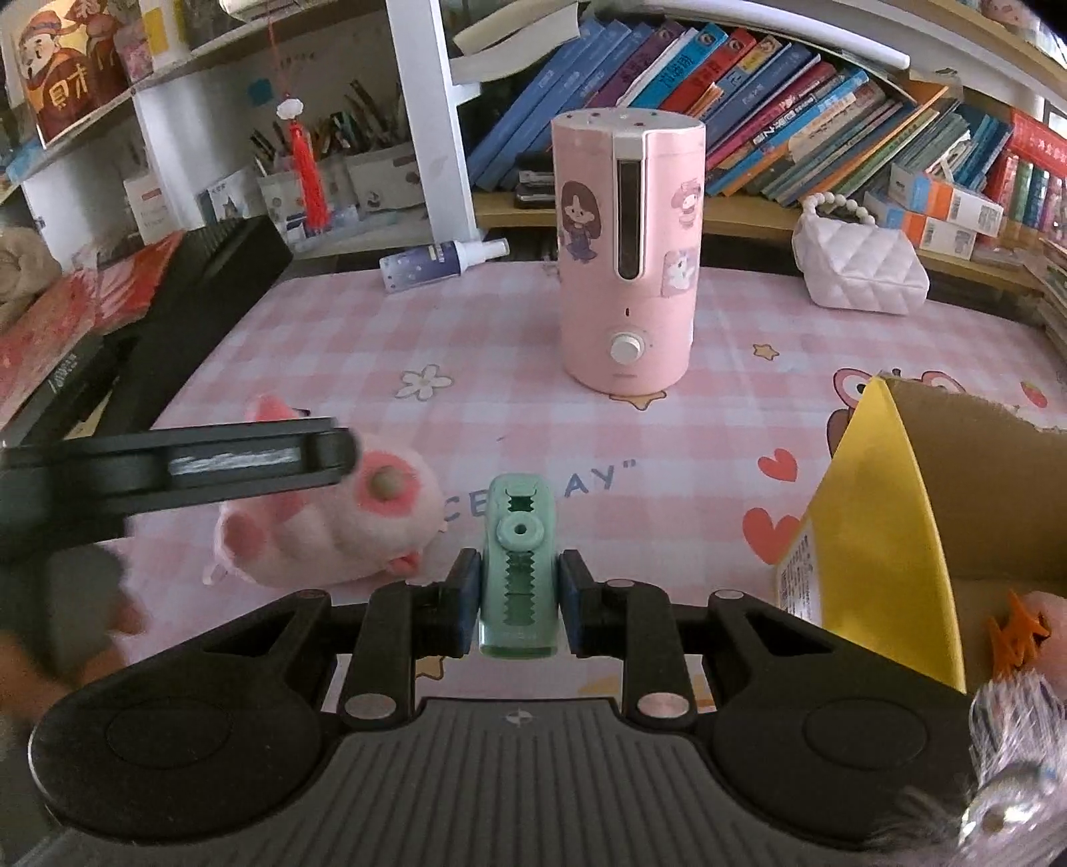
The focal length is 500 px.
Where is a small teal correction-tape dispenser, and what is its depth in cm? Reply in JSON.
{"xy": [517, 627], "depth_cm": 11.7}
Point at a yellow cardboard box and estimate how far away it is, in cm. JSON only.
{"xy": [939, 504], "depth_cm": 15.1}
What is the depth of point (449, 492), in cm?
27.0
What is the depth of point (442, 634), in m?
0.09
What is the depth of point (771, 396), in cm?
29.7
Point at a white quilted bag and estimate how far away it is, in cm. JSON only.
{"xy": [853, 266], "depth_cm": 32.8}
